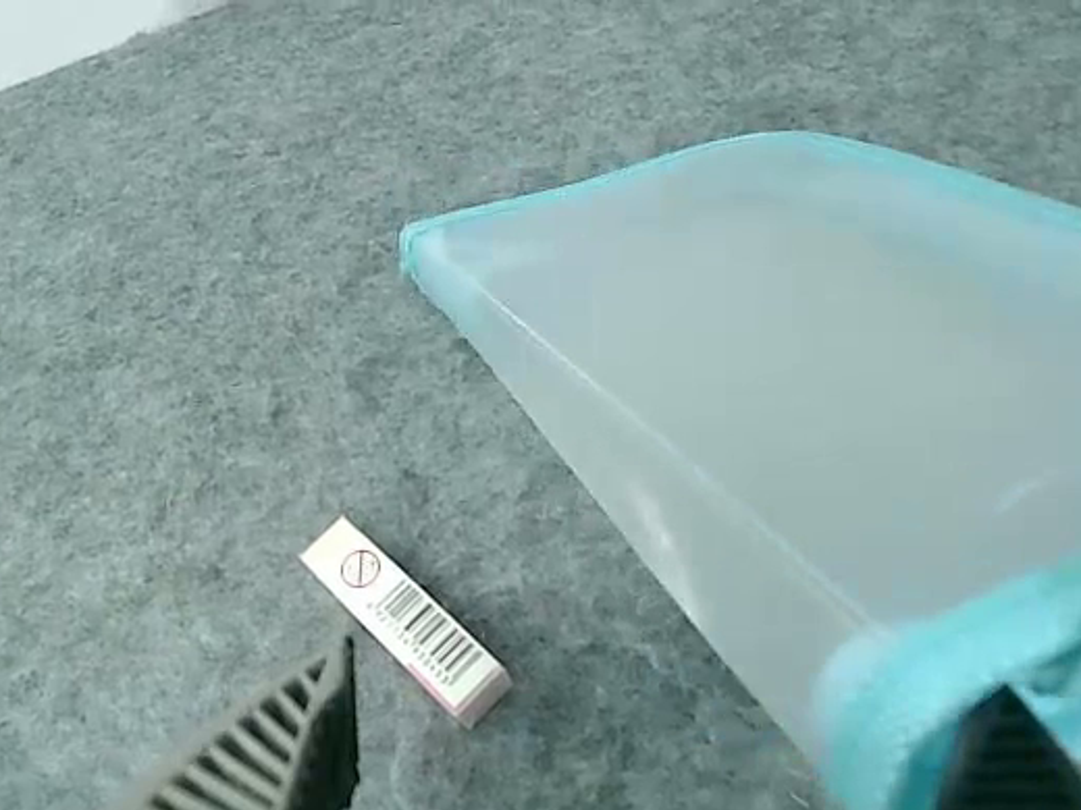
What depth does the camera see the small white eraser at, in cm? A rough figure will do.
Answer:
23 centimeters
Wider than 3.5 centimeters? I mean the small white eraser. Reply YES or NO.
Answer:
NO
